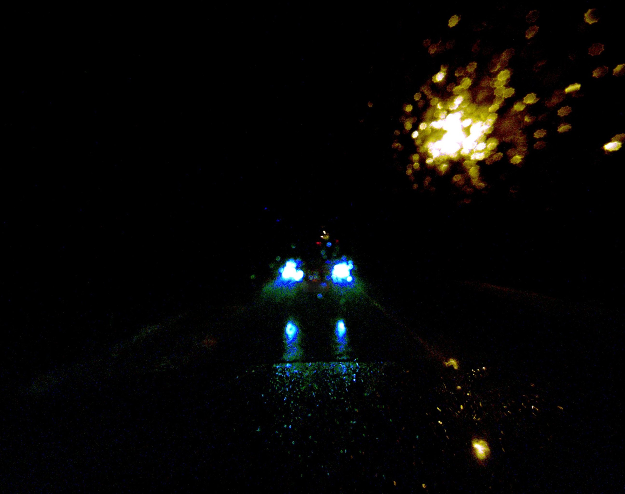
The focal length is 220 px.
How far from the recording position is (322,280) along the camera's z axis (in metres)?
5.97

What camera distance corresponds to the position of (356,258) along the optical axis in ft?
91.9

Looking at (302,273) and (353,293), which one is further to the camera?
(353,293)

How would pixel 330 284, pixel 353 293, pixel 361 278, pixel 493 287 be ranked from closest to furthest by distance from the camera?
pixel 330 284, pixel 353 293, pixel 493 287, pixel 361 278

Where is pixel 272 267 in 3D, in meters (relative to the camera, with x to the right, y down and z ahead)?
(-3.30, 1.45, 17.77)

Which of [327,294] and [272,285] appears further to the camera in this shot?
[272,285]

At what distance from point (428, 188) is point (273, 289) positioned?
11.1 m

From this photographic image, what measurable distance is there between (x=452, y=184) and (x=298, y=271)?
10272mm

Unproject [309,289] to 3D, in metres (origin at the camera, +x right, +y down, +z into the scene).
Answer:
(-0.11, 1.06, 5.80)

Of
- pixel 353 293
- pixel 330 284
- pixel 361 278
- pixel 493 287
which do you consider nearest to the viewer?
pixel 330 284

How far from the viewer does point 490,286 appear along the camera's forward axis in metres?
8.47

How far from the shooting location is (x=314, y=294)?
19.1 feet

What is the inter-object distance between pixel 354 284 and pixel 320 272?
12.9 feet

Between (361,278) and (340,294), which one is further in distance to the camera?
(361,278)

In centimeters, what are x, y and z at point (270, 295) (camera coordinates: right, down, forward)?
(-152, 160, 764)

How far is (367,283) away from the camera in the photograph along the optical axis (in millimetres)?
9839

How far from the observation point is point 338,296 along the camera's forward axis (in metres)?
6.05

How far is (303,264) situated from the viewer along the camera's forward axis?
22.3 ft

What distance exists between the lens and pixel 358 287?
28.5ft

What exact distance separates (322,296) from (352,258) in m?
23.1

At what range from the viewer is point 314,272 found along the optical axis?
6011 mm

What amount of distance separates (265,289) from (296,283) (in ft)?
10.3

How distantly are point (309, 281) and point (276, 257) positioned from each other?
923 inches
